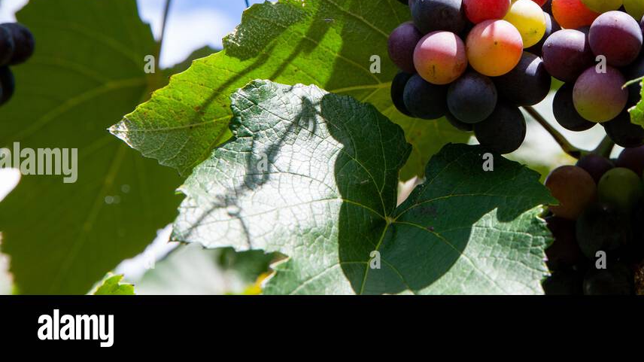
How wide is the ripening grape seen at (x=494, y=47), for grasping purposes in cm? Round it. Leave out the unit.
2
The grape leaf seen at (x=352, y=203): how long in cm? Round it. Leave out the unit.
13
How far from the camera would you say the ripening grape seen at (x=494, y=47) is in cm? Round it. Leave out the unit.
47
